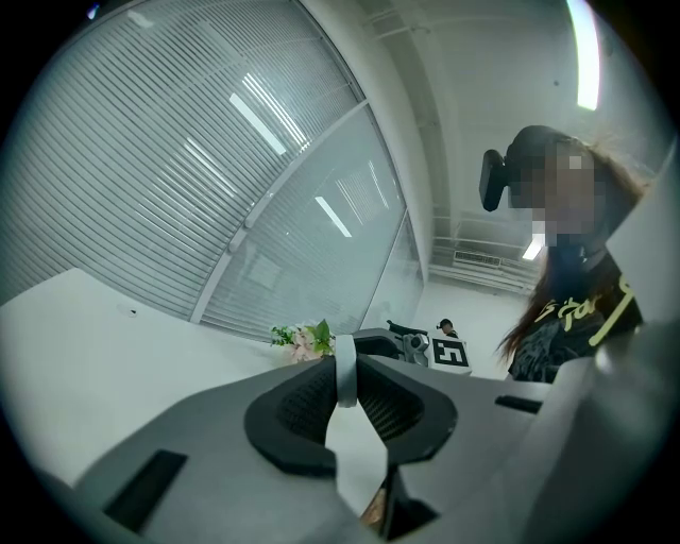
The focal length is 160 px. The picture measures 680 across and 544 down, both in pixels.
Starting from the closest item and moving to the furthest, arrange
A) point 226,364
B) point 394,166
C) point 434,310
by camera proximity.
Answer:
point 226,364, point 394,166, point 434,310

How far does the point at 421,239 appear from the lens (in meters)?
2.170

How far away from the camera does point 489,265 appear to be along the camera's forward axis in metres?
2.455

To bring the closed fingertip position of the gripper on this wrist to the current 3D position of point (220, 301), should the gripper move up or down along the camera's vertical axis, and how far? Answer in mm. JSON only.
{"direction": "down", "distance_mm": 41}

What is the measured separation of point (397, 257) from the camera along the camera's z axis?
5.251 feet

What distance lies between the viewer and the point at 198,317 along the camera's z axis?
40.3 centimetres

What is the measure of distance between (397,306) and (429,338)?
1815 millimetres

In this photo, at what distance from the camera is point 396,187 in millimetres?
1319

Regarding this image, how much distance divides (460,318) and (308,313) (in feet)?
10.358

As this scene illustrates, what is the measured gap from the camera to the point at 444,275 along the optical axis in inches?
118.31

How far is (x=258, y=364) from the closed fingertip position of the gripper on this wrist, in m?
0.436

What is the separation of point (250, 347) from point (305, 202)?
0.614m

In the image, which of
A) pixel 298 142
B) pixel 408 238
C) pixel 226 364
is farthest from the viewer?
pixel 408 238

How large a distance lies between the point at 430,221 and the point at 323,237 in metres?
2.495

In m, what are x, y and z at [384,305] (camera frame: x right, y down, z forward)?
(0.419, 0.316, 1.543)

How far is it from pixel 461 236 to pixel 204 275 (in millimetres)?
3657

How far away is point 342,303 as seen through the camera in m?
1.014

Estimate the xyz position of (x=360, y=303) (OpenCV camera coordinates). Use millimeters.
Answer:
(143, 224, 1190)

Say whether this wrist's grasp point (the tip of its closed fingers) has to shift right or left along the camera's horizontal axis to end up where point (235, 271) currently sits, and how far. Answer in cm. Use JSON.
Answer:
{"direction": "left", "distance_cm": 37.6}

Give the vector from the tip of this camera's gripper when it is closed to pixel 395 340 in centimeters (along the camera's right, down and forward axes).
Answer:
(8.3, 5.9, 14.1)

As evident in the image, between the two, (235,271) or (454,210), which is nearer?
(235,271)

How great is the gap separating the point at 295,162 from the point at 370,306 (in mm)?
1122

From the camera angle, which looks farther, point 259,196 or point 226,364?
point 259,196

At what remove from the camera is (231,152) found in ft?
1.270

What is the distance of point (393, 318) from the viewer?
1896mm

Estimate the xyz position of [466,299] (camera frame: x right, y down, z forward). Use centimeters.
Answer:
(255.2, 51.9, 277.0)

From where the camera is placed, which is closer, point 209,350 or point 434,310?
point 209,350
